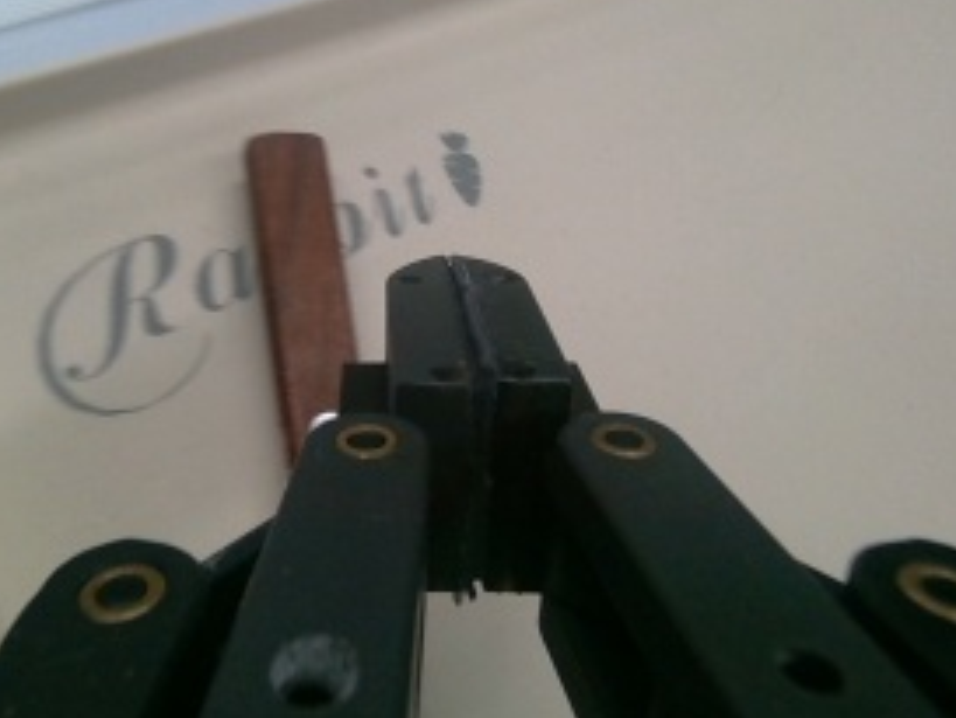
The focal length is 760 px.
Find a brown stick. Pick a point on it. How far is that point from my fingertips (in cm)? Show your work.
Where the fingertips would meet: at (439, 325), depth ≈ 11.2 cm
Brown stick: at (302, 288), depth ≈ 14.2 cm
Ahead = object depth − fingertip depth = 14.2 − 11.2 = 3.0 cm
Right of the fingertips ≈ -2.3 cm
Down from the fingertips ≈ -0.6 cm
Total distance = √(ahead² + right² + down²) = √(3.0² + (-2.3)² + (-0.6)²) = 3.8 cm
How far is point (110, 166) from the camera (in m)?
0.151
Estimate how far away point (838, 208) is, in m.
0.191
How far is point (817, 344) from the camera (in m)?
0.170
